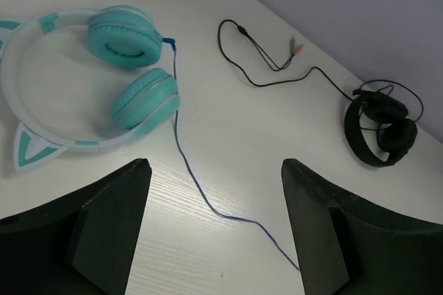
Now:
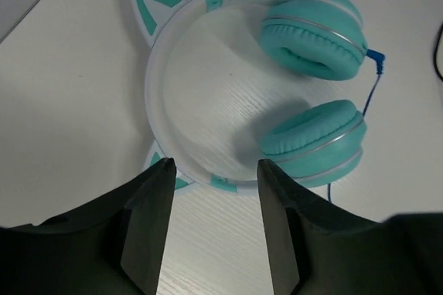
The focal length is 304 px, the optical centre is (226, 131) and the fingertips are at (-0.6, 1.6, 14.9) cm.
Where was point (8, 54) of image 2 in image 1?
out of view
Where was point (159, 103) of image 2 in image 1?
[18, 96]
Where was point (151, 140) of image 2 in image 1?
[16, 124]
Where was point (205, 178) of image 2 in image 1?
[70, 141]
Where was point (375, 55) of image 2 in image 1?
[168, 40]
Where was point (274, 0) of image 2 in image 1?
[90, 17]
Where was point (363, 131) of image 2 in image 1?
[173, 82]
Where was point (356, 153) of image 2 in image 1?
[172, 95]
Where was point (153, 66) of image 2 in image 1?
[6, 69]
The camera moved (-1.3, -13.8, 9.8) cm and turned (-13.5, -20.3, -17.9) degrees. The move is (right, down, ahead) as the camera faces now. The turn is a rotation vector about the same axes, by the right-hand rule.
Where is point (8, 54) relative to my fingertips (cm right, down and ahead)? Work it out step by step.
Same point in image 1: out of view, so can't triangulate
Depth by eye: about 23.3 cm
Right of the camera: about -16.9 cm
Down from the camera: about -6.0 cm
From the fingertips = (right, down, depth) - fingertips = (-16.9, -6.0, 23.3) - (-0.6, 1.6, 14.9) = (-16.3, -7.6, 8.4) cm
Is that point where the fingertips would close? no
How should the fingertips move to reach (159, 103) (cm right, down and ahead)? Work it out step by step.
Same point in image 1: (18, 96)
Lens distortion: small
Corrected for the turn = (18, 96) rotated by (13.5, 20.3, 17.9) degrees = (168, -12)
Parallax in y = -12 - 103 = -115 px
Pixels from centre = -12 - 131 = -143 px
Depth = (focal length * move down - pixels from centre * move ahead) / parallax = (304 * (-13.8) - (-143) * 9.8) / (-115) = (-4195.2 - (-1401.4)) / (-115) = -2793.8 / (-115) = 24.3 cm
Right of the camera = (x - centre x) * depth / focal length = (159 - 226) * 24.3 / 304 = -5.4 cm
Down from the camera = (y - centre y) * depth / focal length = (103 - 131) * 24.3 / 304 = -2.2 cm
From the fingertips = (right, down, depth) - fingertips = (-5.4, -2.2, 24.3) - (-0.6, 1.6, 14.9) = (-4.8, -3.8, 9.4) cm
Is that point where the fingertips would close? no
